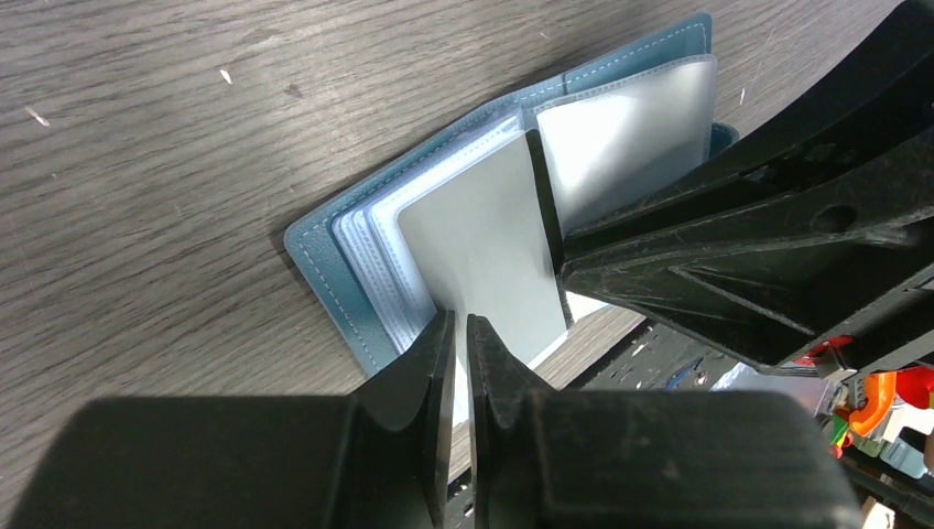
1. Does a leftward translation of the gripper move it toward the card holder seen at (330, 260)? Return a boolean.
true
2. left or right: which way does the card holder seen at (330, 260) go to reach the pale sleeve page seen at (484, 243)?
right
